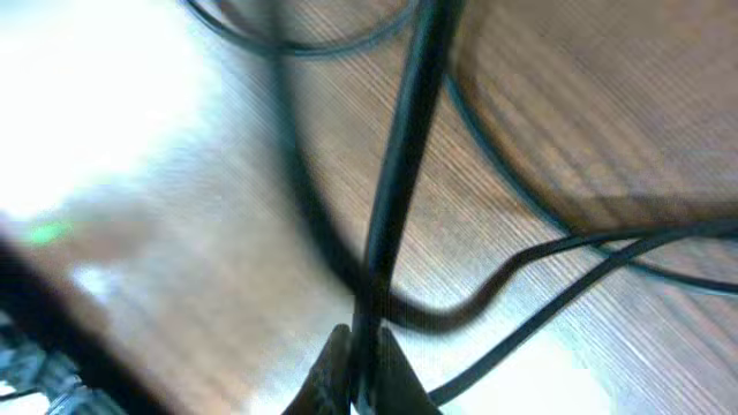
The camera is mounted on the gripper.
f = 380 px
Okay, the grained wooden table near 646,104 versus the spot at pixel 565,315: which one's closer to the camera? grained wooden table near 646,104
Is the spot at pixel 405,140 farther from the camera than the spot at pixel 177,261, or is it the other way around? spot at pixel 177,261
does the spot at pixel 32,232 sit closer to the lens than the spot at pixel 173,201 does
Write 1 for yes and 0 for no. 0
From the spot at pixel 405,140, how far is the grained wooden table near 646,104, in centimeters? 10.1
Out of the spot at pixel 118,233 and the spot at pixel 187,23, which one is the farther away? spot at pixel 118,233
